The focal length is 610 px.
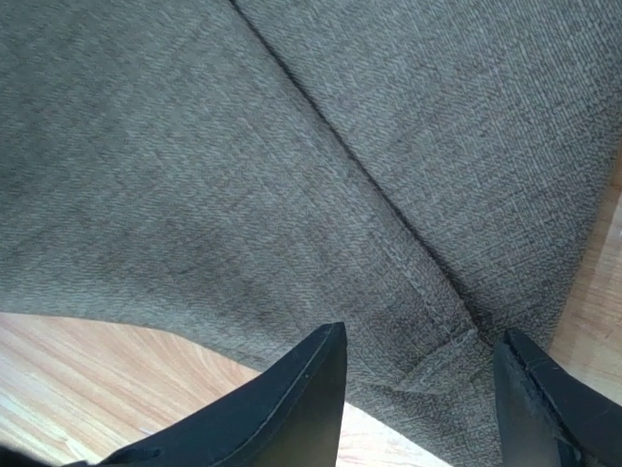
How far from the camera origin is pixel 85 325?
0.897ft

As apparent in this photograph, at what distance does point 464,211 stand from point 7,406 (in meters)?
0.26

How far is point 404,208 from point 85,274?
0.12 metres

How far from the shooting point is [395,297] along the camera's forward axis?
0.17 m

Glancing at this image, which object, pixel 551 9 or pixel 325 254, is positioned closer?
pixel 551 9

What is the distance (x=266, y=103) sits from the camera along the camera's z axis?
0.19 m

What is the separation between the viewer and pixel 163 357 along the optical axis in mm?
248

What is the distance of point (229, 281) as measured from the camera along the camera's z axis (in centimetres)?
19.8

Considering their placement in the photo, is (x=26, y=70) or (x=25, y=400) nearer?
(x=26, y=70)

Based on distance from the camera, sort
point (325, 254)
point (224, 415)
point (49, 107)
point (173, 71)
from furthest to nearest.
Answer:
point (49, 107), point (173, 71), point (325, 254), point (224, 415)

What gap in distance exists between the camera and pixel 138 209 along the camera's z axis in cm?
21.5

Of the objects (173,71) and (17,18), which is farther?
(17,18)

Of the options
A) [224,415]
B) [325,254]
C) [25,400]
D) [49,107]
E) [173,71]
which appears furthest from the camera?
[25,400]

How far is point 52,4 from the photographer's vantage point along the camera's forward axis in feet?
0.76

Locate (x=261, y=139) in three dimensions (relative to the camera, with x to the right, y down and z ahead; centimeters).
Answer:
(-1.4, -2.8, 19.4)

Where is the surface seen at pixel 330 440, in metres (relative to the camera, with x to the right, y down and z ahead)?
(0.004, 0.042, 0.123)

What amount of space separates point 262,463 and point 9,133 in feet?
0.67

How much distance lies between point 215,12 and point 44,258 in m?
0.10

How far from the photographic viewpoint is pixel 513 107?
150 millimetres

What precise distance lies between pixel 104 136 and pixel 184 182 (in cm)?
3.6

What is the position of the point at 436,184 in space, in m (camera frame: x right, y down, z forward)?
(0.035, -0.014, 0.164)

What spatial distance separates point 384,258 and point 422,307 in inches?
0.71

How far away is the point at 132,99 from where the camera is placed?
217mm
